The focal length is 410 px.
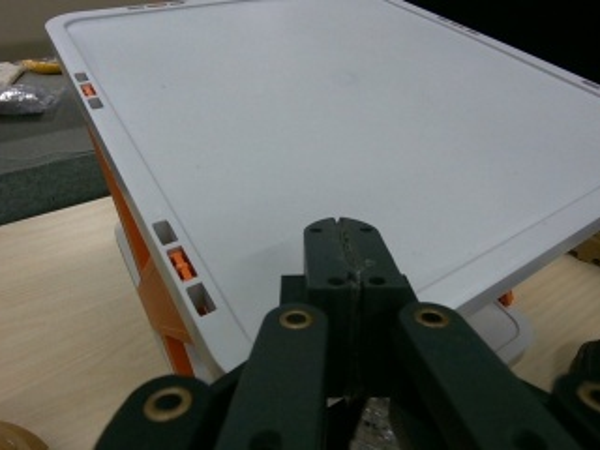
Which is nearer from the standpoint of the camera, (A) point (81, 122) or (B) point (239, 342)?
(B) point (239, 342)

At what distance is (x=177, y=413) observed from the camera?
54 mm

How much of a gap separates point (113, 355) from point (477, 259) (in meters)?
0.243

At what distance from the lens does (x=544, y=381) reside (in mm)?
280

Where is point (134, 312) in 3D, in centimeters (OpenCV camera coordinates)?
(-12.0, 6.3, 29.4)

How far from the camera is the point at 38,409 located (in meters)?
0.241

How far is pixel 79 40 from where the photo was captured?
215 mm

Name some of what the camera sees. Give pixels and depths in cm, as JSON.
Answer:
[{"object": "box lid", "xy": [377, 120], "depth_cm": 18.0}]

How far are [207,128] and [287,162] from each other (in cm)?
3.8

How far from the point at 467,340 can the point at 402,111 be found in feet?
0.472

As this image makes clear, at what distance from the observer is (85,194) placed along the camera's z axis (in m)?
1.296

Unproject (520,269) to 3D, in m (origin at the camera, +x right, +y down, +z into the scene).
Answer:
(0.065, 0.013, 0.118)

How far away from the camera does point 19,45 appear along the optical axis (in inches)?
47.31

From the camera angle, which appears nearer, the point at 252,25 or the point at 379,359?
the point at 379,359

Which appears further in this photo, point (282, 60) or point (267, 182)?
point (282, 60)

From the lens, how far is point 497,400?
0.172 feet

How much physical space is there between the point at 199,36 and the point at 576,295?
1.155 ft

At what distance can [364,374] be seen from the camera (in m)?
0.080
